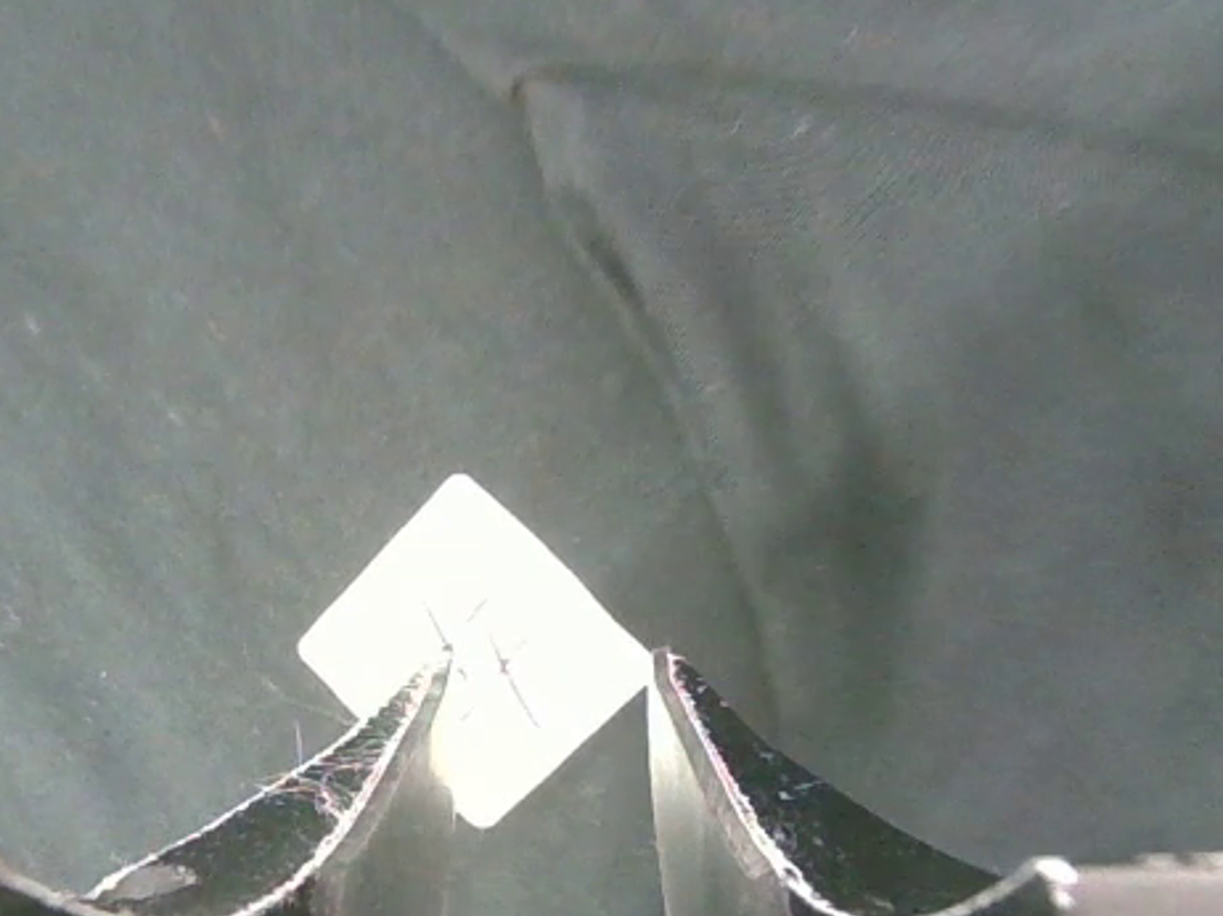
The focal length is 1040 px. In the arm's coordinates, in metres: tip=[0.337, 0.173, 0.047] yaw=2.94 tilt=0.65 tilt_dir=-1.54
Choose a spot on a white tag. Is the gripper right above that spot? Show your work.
White tag: pixel (491, 604)
Where the gripper would land: (591, 604)
Offset right in the picture ≈ -0.018 m
Offset up in the picture ≈ -0.001 m
Picture right, in the arm's axes = (cos(yaw), sin(yaw)) = (cos(2.94), sin(2.94)) = (-0.980, 0.200)
Picture up, in the arm's axes = (-sin(yaw), cos(yaw)) = (-0.200, -0.980)
Move = offset right · picture right + offset up · picture up = -0.018 · (-0.980, 0.200) + (-0.001) · (-0.200, -0.980) = (0.018, -0.003) m
New position = tip + move = (0.337, 0.173) + (0.018, -0.003) = (0.355, 0.170) m
Distance to move = √(0.018² + (-0.003)²) = 0.018 m
Lined up (within 0.02 m)? 0.018 < 0.02, so yes
